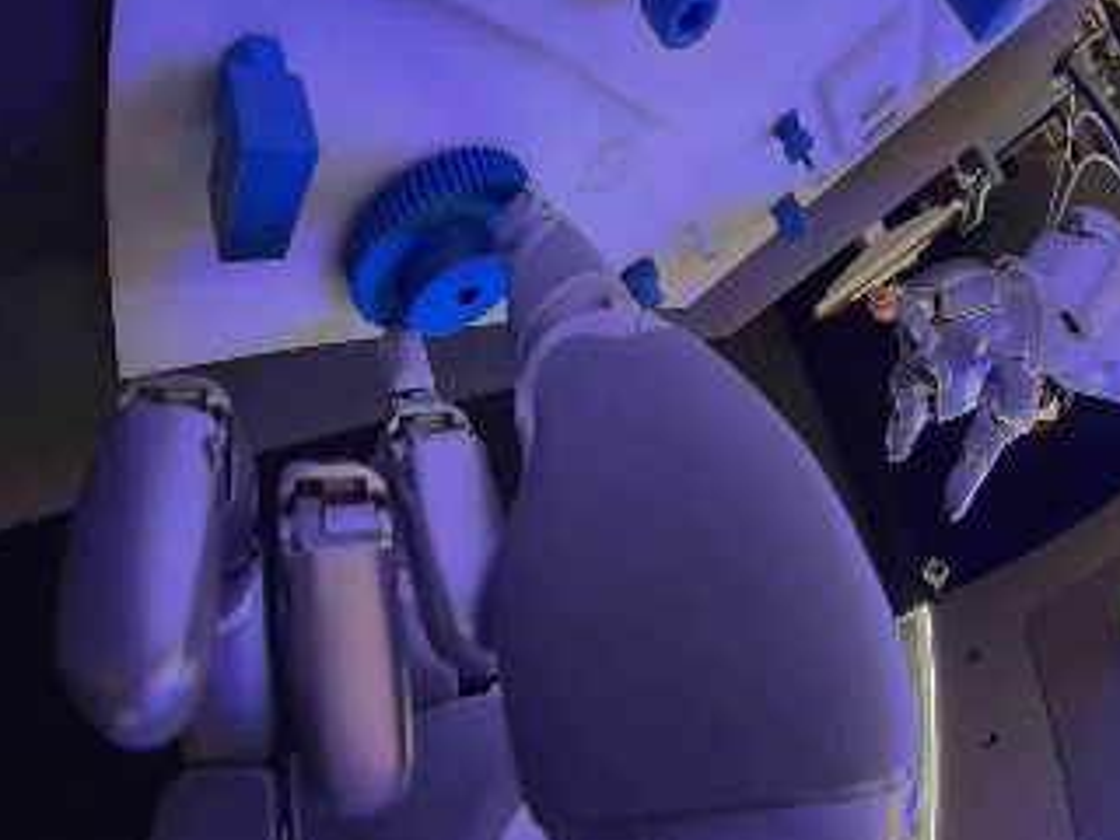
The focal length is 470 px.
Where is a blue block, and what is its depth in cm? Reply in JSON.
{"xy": [260, 148], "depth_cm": 5.6}
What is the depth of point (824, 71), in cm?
15.7
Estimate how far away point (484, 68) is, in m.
0.095
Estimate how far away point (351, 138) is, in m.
0.094
